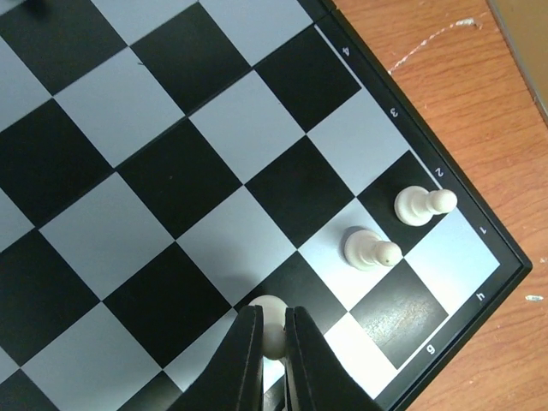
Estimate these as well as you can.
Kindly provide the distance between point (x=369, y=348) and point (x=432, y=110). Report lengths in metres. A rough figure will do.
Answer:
0.11m
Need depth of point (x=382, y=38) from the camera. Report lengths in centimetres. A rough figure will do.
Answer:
16cm
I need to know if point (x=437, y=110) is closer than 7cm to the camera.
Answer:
No
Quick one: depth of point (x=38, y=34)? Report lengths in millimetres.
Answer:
114mm
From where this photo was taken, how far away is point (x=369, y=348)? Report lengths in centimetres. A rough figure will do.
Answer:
13cm
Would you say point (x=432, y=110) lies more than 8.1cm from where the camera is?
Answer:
Yes
